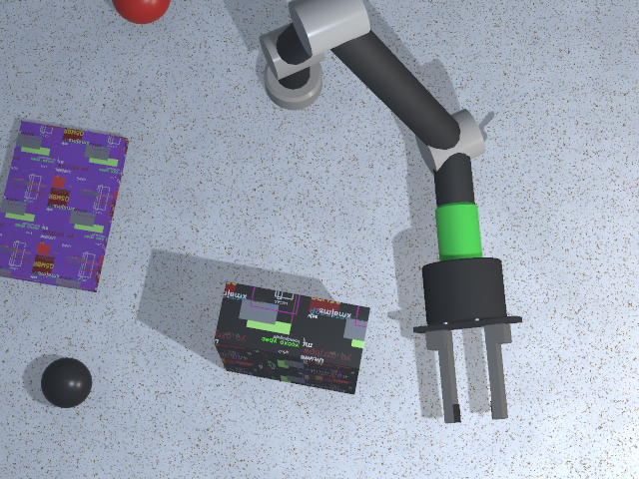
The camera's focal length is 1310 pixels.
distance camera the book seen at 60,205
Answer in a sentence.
Along the camera's viewing axis, the book seen at 60,205 is 1.53 metres out.
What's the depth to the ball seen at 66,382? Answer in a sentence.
The scene depth at the ball seen at 66,382 is 1.44 metres.
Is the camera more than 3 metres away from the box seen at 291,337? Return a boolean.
false
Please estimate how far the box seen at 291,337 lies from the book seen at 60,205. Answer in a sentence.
The vector from the box seen at 291,337 to the book seen at 60,205 has a length of 0.38 metres.
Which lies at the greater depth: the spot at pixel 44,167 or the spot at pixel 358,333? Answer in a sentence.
In this photo, of the spot at pixel 44,167 and the spot at pixel 358,333, the more distant one is the spot at pixel 44,167.
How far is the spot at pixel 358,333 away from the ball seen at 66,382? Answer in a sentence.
The distance of the spot at pixel 358,333 from the ball seen at 66,382 is about 0.35 metres.
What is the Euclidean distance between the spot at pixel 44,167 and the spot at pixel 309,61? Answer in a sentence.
The direct distance between the spot at pixel 44,167 and the spot at pixel 309,61 works out to 0.34 metres.
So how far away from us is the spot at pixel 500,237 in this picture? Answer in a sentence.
By my estimate, the spot at pixel 500,237 is 1.54 metres from the camera.
